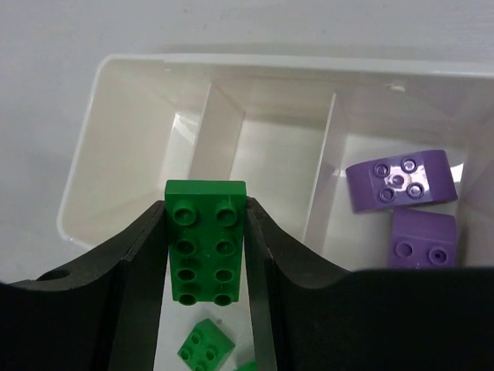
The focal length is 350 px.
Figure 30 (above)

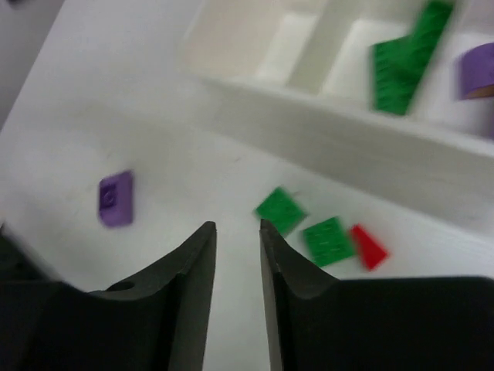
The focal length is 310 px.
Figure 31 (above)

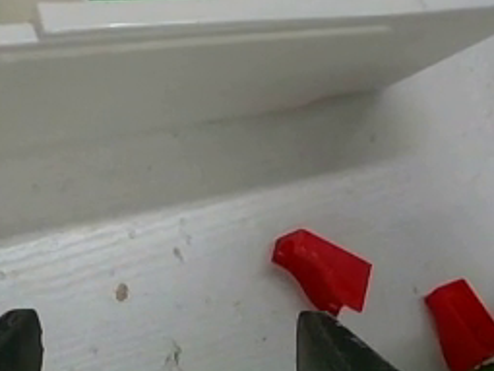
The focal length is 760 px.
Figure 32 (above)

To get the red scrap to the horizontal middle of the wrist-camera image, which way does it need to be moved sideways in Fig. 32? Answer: left
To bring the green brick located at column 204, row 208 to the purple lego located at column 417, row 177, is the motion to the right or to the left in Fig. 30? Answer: right
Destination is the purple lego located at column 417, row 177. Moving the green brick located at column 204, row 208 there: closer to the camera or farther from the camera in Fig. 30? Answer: farther
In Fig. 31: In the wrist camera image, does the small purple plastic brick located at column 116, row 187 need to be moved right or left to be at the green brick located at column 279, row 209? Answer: right
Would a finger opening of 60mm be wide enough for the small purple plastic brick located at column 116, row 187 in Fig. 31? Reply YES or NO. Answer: YES
